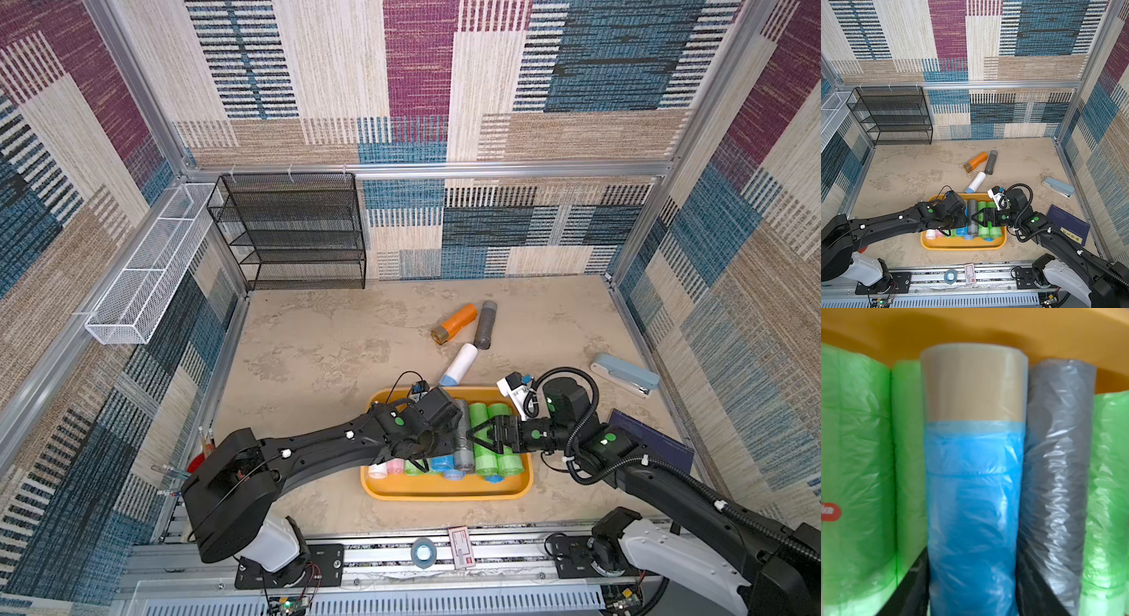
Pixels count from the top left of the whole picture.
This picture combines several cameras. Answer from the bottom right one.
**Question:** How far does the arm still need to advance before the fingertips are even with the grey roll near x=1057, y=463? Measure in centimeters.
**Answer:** 1.1 centimeters.

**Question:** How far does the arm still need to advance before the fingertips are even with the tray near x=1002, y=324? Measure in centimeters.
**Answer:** 5.4 centimeters.

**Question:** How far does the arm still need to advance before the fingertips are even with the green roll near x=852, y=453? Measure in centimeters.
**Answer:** 1.7 centimeters.

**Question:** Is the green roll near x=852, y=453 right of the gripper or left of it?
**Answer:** Left.

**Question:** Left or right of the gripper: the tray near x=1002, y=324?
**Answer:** Right.

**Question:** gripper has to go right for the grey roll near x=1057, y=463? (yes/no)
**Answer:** Yes.

